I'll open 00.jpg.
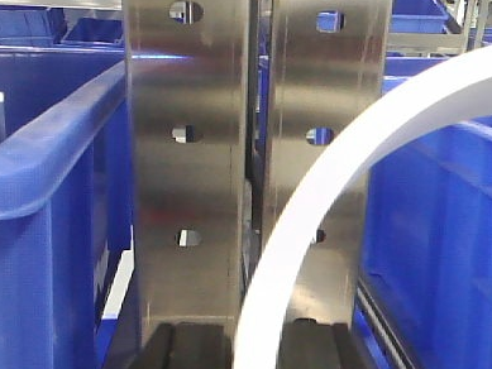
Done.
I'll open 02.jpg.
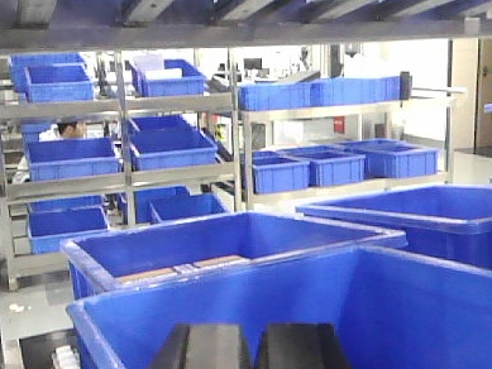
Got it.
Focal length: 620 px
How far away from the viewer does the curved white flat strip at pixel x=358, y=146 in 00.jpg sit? 118 mm
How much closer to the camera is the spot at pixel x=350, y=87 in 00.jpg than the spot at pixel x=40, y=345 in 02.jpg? 697 mm
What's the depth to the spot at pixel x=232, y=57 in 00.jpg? 248 mm
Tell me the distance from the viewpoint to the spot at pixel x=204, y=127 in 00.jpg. 257 mm
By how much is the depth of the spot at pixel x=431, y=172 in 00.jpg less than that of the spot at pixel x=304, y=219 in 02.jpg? 542 mm
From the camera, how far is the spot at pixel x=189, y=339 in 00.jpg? 105 mm
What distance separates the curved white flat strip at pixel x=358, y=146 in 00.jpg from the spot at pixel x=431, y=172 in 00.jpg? 286 mm
